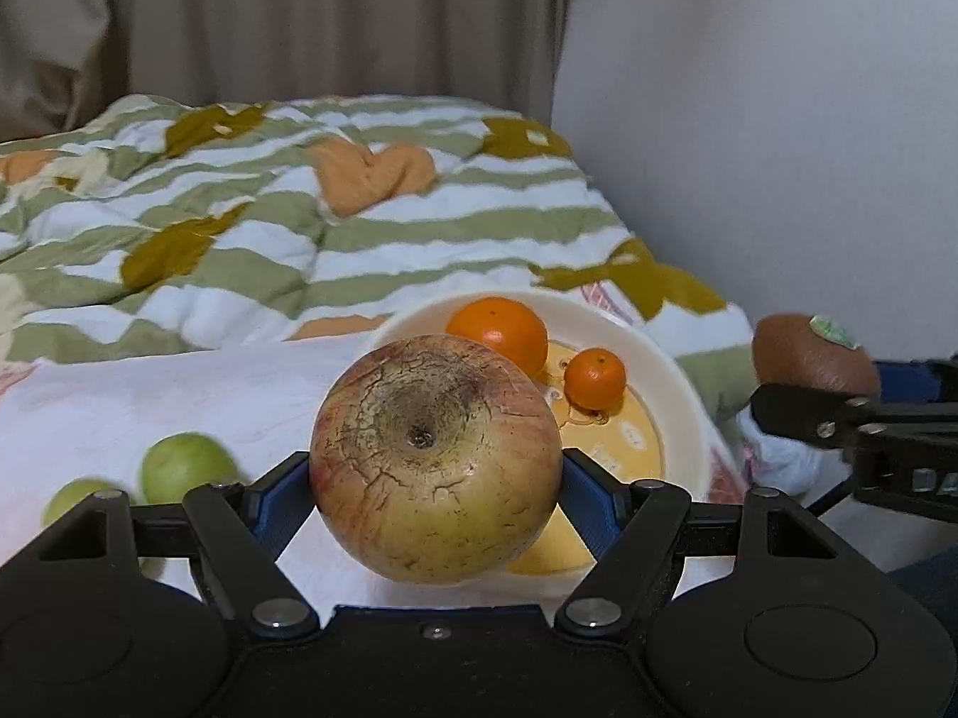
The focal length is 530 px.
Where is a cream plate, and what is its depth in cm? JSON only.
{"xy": [679, 405], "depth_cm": 28.9}
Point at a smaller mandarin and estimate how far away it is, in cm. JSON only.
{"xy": [593, 378], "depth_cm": 29.6}
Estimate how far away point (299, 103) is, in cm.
111.8
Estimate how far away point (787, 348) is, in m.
0.162
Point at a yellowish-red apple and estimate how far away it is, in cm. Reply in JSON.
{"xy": [435, 459], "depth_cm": 12.1}
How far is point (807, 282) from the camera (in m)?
0.636
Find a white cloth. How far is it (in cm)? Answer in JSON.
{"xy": [167, 384], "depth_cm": 30.8}
